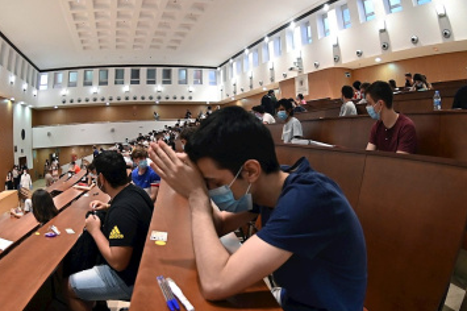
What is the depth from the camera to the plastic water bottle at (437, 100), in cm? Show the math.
Edges: (437, 90), (437, 110)
Real size across the view ~ 28.1 cm
Size in pixels = 110 - 90 = 20 px
Focal length ~ 300 px
Distance from the camera = focal length * real size / size in pixels = 300 * 28.1 / 20 = 421.5 cm
